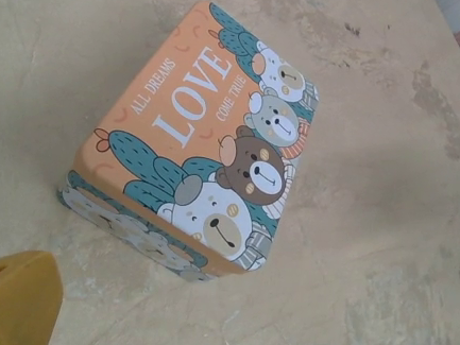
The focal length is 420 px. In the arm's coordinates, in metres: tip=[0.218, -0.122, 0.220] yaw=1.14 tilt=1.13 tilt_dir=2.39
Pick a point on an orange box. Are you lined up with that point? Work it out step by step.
Orange box: pixel (183, 173)
Going straight down, the gripper lands at: (58, 331)
Gap right in the image: about 0.037 m
Gap up in the image: about 0.082 m
Image right, in the arm's axes = (cos(yaw), sin(yaw)) = (cos(1.14), sin(1.14)) = (0.418, 0.909)
Image up, in the arm's axes = (-sin(yaw), cos(yaw)) = (-0.909, 0.418)
Move = gap right * image right + gap up * image up = 0.037 * (0.418, 0.909) + 0.082 * (-0.909, 0.418) = (-0.059, 0.068) m
Target = tip + move = (0.218, -0.122) + (-0.059, 0.068) = (0.159, -0.054) m
Length of the move = sqrt((-0.059)^2 + 0.068^2) = 0.090 m
Lined up (within 0.02 m)? 0.090 >= 0.02, so no
